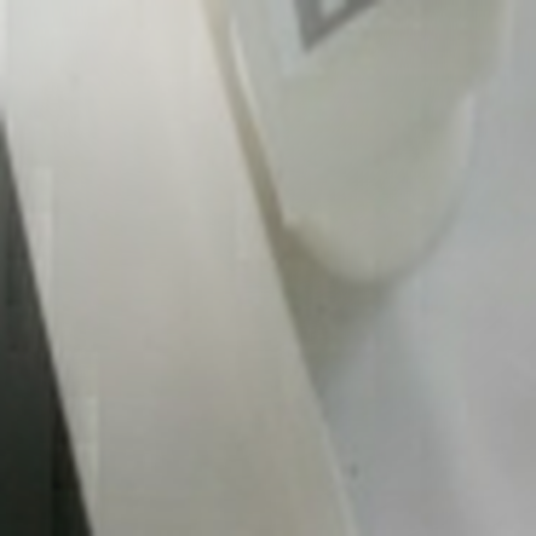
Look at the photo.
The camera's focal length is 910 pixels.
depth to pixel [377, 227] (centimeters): 12.3
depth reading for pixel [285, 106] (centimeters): 9.9
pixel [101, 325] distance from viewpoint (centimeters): 11.6
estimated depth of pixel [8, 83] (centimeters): 12.5
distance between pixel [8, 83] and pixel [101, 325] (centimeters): 2.4
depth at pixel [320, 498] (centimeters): 10.8
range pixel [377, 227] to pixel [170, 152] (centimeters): 2.8
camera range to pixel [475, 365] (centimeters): 13.1
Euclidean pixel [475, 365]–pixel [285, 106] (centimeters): 4.7
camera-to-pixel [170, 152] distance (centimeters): 11.8
